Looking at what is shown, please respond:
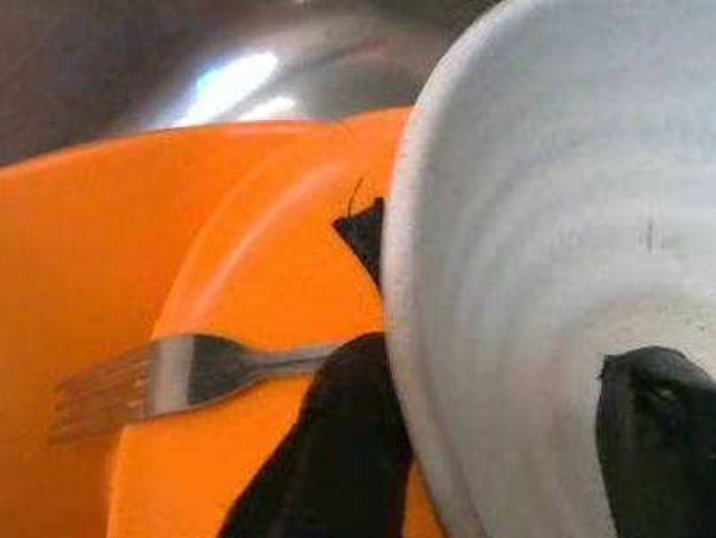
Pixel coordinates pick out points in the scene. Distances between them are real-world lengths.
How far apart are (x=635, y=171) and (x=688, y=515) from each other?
9.3cm

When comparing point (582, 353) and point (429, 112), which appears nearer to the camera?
point (429, 112)

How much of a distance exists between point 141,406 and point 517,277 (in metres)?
0.113

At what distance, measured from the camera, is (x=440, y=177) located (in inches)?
3.96

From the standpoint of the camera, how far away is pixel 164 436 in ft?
0.611

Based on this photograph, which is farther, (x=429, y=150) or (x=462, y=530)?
(x=429, y=150)

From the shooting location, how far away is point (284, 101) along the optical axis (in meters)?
0.294

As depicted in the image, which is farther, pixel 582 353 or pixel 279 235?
pixel 279 235

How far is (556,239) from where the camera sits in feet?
0.441

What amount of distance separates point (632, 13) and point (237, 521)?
10.9 cm

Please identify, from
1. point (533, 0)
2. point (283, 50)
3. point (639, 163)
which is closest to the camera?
point (533, 0)

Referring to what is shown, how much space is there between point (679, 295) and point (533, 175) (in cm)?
4.4

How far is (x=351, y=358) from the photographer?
0.085m

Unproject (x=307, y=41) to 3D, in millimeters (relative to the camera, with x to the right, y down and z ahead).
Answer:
(-19, -91, 297)

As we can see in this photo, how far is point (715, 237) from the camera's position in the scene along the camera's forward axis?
146 millimetres

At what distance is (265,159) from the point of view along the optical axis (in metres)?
0.231

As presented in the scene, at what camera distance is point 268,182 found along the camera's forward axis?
0.738 ft

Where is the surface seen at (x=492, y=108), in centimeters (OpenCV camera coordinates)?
(2.2, -2.6, 11.5)

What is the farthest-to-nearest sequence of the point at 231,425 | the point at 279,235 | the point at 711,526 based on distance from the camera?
the point at 279,235 → the point at 231,425 → the point at 711,526

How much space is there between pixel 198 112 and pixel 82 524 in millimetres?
171

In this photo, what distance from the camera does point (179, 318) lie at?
210mm

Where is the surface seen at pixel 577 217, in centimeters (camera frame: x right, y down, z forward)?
(4.3, -1.0, 13.8)

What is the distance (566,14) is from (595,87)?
0.062 feet
